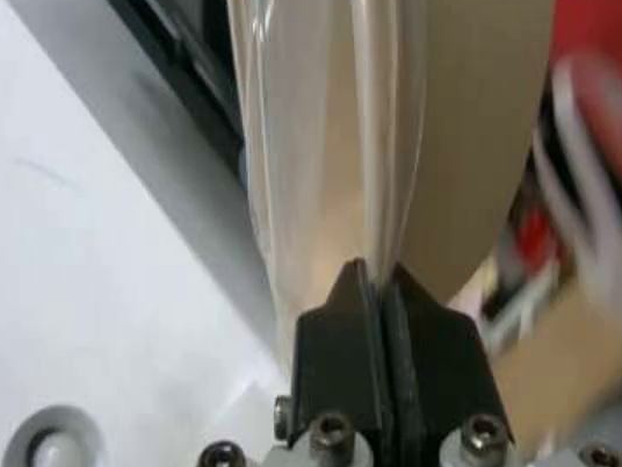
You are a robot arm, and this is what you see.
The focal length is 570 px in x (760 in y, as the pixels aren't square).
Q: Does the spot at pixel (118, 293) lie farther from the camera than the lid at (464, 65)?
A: yep
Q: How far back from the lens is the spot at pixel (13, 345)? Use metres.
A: That's 1.020 m.
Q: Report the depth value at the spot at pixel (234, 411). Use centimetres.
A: Its depth is about 92.2 cm.
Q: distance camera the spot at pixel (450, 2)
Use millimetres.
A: The spot at pixel (450, 2) sits about 134 mm away.
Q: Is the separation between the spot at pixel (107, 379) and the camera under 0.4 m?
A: nope
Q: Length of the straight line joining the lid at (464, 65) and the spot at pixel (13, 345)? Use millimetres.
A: ~1068 mm
